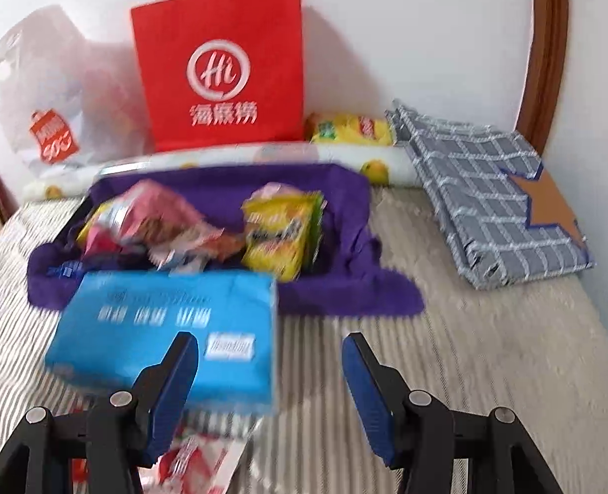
Give the depth of pixel [226, 345] relative to the camera. Use mm. Return JSON.
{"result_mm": 162}

what depth is pixel [299, 180] at
Use mm. Return JSON.
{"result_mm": 387}

What's the distance to pixel [381, 363] from the camera position in mm? Return JSON.
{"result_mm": 220}

Give me the range from the camera to pixel [265, 135]. Use mm. Return JSON.
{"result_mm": 413}

depth of pixel [321, 377]
Use mm. Return JSON.
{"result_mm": 209}

I want to know how far pixel [179, 82] is from the camera. Use mm. Return JSON.
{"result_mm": 355}

Give an estimate of the distance between pixel [265, 135] and pixel [117, 415]. Use mm. Return JSON.
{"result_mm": 407}

Let me check the distance from pixel [179, 82] to pixel [381, 363]. Use mm. Return JSON.
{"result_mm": 414}

